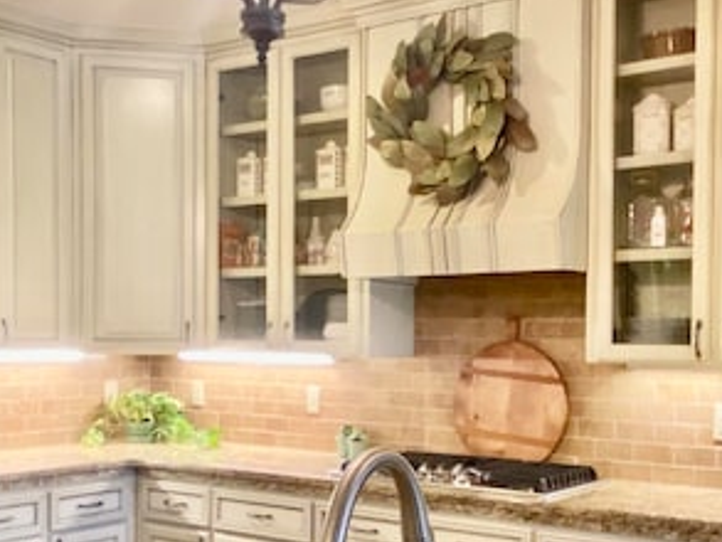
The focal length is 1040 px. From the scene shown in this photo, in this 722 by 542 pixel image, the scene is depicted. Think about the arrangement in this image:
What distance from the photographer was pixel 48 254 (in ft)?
13.2

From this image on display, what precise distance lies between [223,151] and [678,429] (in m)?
2.09

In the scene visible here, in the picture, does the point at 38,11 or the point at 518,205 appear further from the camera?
the point at 38,11

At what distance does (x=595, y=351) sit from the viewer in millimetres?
3195

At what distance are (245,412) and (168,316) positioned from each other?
0.56 metres

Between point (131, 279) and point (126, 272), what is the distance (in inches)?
1.4

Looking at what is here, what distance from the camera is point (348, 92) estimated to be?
12.6 ft

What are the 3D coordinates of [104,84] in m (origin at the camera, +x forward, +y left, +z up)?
(4.20, 1.00, 0.72)

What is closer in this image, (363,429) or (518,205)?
(518,205)

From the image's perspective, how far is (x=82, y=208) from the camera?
4.12 m

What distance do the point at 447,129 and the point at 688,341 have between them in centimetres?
104

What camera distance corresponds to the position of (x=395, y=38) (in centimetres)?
367

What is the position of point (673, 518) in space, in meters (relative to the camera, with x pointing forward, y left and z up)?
(2.71, -0.83, -0.66)

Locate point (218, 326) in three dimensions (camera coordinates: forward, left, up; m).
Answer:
(4.19, 0.57, -0.23)

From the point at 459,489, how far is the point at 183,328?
1.54 metres

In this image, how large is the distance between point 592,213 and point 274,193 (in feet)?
4.32

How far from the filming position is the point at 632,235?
3.19m

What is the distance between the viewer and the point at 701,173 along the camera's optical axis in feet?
9.89

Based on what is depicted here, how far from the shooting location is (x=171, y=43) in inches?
169

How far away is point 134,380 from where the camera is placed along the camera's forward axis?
467 cm

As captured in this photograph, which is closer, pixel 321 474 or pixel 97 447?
pixel 321 474
